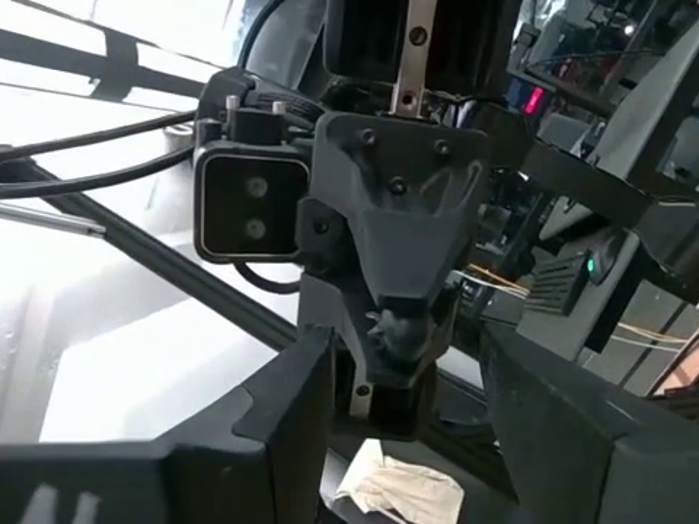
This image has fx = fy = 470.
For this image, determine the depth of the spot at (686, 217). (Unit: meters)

0.460 m.

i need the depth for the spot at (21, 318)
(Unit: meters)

Approximately 2.682 m.

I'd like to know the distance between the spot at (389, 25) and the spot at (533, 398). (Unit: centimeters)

14.5 cm or so.

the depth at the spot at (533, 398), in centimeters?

Approximately 7.6 cm.

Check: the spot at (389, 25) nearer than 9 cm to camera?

No

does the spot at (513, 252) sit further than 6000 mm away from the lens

No

